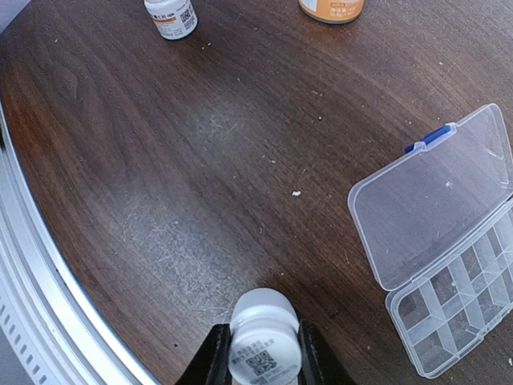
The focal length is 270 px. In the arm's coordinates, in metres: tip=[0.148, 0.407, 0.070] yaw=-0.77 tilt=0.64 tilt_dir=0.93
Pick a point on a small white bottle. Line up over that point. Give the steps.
Small white bottle: at (175, 19)
Going straight down, the gripper lands at: (264, 336)
Error right in the picture: about -0.066 m
Error up in the picture: about 0.196 m
Picture right, in the arm's axes = (cos(yaw), sin(yaw)) = (cos(-0.77), sin(-0.77)) = (0.718, -0.696)
Picture up, in the arm's axes = (-sin(yaw), cos(yaw)) = (0.696, 0.718)
Move = error right * picture right + error up * picture up = -0.066 * (0.718, -0.696) + 0.196 * (0.696, 0.718) = (0.089, 0.187) m
New position = tip + move = (0.148, 0.407) + (0.089, 0.187) = (0.237, 0.594) m
Distance to move = sqrt(0.089^2 + 0.187^2) = 0.207 m
Lined up before moving (within 0.02 m)? 0.207 >= 0.02, so no
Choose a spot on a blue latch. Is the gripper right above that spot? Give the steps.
Blue latch: at (446, 128)
Going straight down, the gripper lands at: (264, 336)
Error right in the picture: about 0.100 m
Error up in the picture: about 0.091 m
Picture right, in the arm's axes = (cos(yaw), sin(yaw)) = (cos(-0.77), sin(-0.77)) = (0.718, -0.696)
Picture up, in the arm's axes = (-sin(yaw), cos(yaw)) = (0.696, 0.718)
Move = error right * picture right + error up * picture up = 0.100 * (0.718, -0.696) + 0.091 * (0.696, 0.718) = (0.135, -0.004) m
New position = tip + move = (0.148, 0.407) + (0.135, -0.004) = (0.283, 0.403) m
Distance to move = sqrt(0.135^2 + (-0.004)^2) = 0.135 m
Lined up (within 0.02 m)? 0.135 >= 0.02, so no
